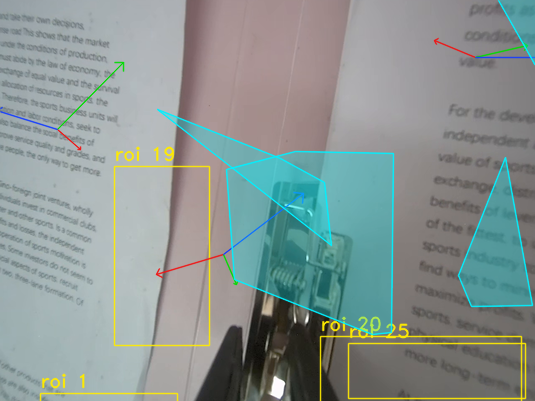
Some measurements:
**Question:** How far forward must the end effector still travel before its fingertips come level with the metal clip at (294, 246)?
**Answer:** About 1.4 cm.

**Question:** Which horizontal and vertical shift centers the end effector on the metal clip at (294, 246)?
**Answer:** Right: 1.1 cm and up: 2.6 cm.

